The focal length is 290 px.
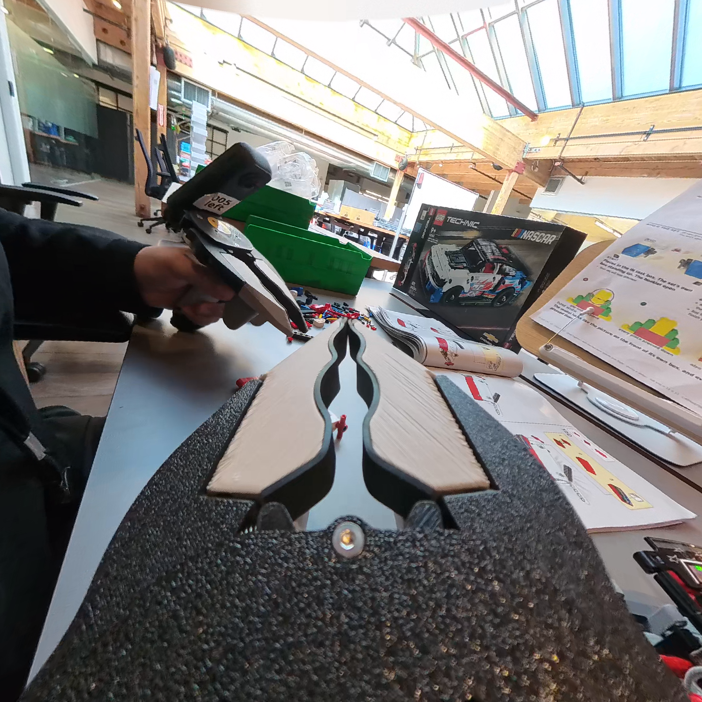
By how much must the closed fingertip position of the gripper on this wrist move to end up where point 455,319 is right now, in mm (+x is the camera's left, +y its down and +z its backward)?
(-263, -64, -586)

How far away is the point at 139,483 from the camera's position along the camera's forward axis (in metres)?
0.176

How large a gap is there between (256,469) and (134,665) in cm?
3.3

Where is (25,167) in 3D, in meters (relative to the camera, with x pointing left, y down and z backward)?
(3.953, -2.226, -3.576)

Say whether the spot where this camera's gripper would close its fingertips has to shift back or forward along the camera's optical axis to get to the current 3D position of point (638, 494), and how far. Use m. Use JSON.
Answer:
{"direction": "forward", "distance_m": 0.149}

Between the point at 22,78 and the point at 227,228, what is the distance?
6.181 meters

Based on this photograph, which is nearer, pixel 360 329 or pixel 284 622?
pixel 284 622

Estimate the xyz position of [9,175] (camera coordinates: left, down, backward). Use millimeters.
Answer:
(3853, -1977, -3322)

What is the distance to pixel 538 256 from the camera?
563mm

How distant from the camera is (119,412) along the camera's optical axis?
0.217 metres

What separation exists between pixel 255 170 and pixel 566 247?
556 mm

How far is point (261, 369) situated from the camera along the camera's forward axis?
0.322 m

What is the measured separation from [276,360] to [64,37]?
7.524 metres

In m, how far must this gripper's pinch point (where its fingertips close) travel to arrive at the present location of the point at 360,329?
0.030

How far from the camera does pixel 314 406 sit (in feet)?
0.278

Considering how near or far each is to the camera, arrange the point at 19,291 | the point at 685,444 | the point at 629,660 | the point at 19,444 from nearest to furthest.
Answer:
the point at 629,660
the point at 19,444
the point at 19,291
the point at 685,444

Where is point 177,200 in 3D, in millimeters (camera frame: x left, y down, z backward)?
(173, -150, -294)

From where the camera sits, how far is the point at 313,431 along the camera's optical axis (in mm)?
77

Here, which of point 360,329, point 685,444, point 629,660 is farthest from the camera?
point 685,444

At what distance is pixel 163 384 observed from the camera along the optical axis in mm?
258

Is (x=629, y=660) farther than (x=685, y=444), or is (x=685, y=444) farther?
(x=685, y=444)

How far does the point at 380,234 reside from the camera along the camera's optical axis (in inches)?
137.20

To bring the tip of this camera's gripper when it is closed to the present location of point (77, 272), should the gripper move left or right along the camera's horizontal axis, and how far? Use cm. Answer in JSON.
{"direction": "left", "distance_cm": 26.7}

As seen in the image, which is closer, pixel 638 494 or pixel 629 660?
pixel 629 660

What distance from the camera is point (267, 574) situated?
0.047 meters

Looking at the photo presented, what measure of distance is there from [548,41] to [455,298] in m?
7.118

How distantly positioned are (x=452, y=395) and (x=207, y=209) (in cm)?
32.5
